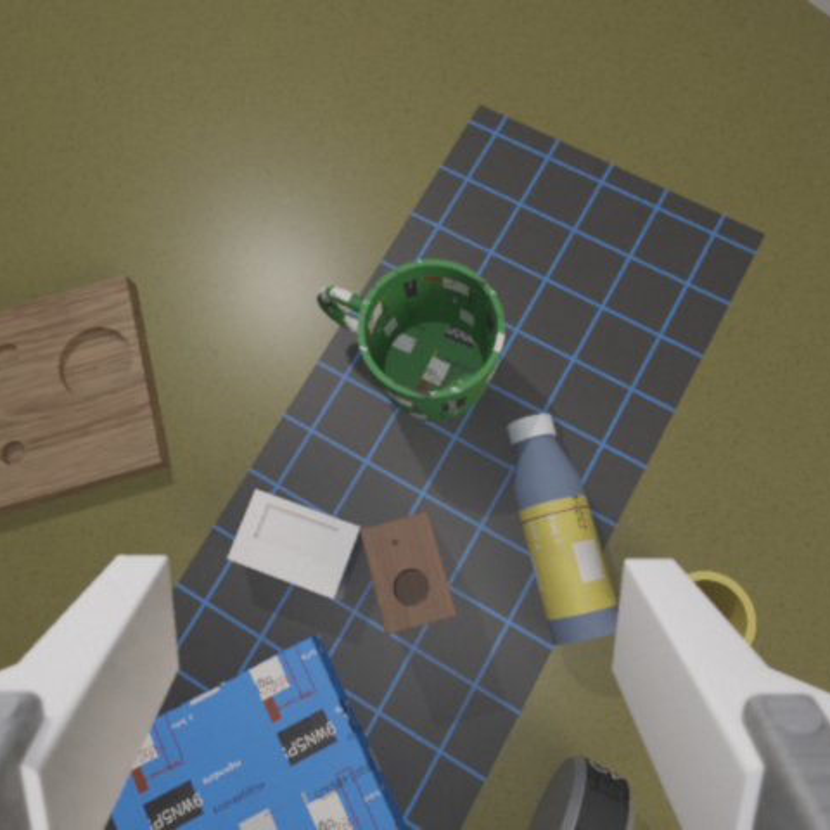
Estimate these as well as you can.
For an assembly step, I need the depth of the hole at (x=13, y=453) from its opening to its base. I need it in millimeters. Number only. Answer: 8
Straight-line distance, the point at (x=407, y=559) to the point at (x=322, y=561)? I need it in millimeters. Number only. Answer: 66
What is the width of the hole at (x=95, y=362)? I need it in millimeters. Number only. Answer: 54
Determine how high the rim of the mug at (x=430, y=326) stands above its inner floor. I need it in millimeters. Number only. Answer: 80
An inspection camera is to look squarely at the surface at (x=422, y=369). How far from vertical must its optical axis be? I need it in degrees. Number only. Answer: 0
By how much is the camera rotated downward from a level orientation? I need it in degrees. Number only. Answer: 75
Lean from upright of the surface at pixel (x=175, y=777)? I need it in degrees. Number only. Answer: 90
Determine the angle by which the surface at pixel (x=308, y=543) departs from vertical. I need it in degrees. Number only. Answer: 89
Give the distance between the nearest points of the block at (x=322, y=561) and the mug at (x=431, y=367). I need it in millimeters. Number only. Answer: 81
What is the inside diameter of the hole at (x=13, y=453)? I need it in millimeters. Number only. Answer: 17
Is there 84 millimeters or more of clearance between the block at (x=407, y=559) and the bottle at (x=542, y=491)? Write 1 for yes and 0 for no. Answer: 0
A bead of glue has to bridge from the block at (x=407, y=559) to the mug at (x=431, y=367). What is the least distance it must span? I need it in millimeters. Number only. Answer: 64
